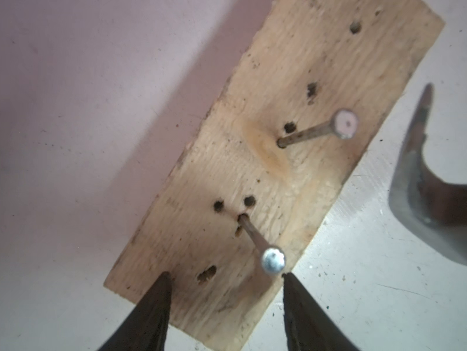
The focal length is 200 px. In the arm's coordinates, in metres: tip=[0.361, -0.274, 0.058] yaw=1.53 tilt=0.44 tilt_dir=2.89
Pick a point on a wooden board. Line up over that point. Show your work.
Wooden board: at (305, 49)
Spot straight below the gripper: (224, 277)
Gap right in the image ≈ 0.040 m
Gap up in the image ≈ 0.107 m
Image right, in the arm's axes = (cos(yaw), sin(yaw)) = (cos(1.53), sin(1.53)) = (0.041, 0.999)
Image up, in the arm's axes = (-sin(yaw), cos(yaw)) = (-0.999, 0.041)
Move = gap right × image right + gap up × image up = 0.040 × (0.041, 0.999) + 0.107 × (-0.999, 0.041) = (-0.105, 0.044) m
Goal = tip + move = (0.361, -0.274) + (-0.105, 0.044) = (0.256, -0.230) m
Length of the move = √((-0.105)² + 0.044²) = 0.114 m
Already lined up (within 0.02 m)? 0.114 ≥ 0.02, so no
